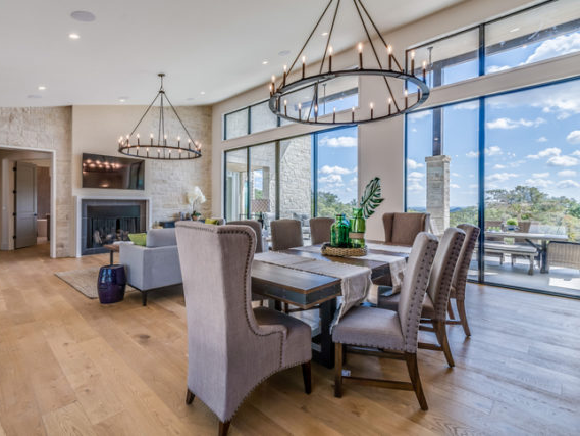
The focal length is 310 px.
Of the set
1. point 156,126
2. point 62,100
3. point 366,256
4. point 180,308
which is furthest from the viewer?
point 156,126

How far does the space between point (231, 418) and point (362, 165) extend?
4866 mm

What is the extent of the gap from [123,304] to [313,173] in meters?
4.25

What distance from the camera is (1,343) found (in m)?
2.52

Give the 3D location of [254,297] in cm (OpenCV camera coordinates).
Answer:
(-28, 61, 241)

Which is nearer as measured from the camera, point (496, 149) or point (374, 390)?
point (374, 390)

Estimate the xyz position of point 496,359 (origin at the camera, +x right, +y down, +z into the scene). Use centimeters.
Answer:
(154, 106, 240)

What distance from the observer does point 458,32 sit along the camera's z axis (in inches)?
187

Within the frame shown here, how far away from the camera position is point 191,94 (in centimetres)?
711

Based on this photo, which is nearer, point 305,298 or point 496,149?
point 305,298

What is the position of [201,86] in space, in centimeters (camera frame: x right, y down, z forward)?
(-189, -280, 660)

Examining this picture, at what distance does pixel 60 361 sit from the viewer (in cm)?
225

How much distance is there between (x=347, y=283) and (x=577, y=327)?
2.74m

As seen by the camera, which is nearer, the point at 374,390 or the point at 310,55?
the point at 374,390

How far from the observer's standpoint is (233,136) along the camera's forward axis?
8347 mm

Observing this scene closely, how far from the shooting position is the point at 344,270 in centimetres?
206

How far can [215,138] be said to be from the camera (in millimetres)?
8738

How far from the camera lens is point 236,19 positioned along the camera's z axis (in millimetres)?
4062

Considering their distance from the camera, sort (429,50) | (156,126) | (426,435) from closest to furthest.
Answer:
(426,435)
(429,50)
(156,126)

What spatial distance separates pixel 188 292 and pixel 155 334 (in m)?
1.48

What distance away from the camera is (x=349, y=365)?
2.29 m

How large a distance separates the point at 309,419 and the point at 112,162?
24.0 feet

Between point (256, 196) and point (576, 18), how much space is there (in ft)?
20.1
